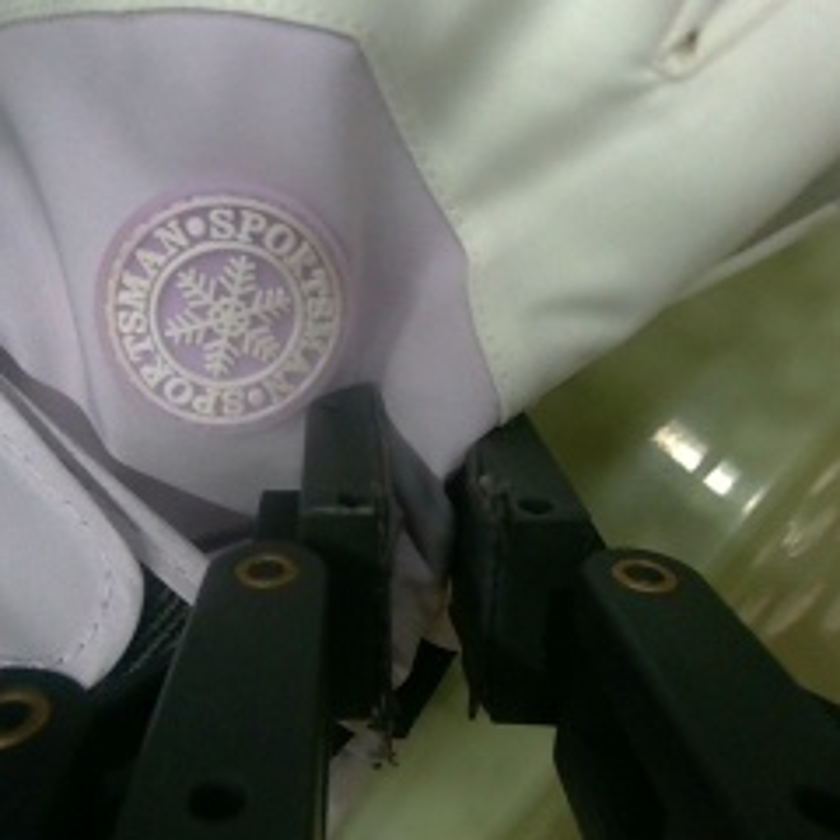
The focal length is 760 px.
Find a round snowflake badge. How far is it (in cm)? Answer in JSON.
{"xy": [225, 309], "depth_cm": 9.2}
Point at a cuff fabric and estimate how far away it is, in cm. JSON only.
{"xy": [421, 509], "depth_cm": 9.6}
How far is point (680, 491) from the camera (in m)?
0.142
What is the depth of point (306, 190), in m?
0.089
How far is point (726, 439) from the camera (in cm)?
14.4
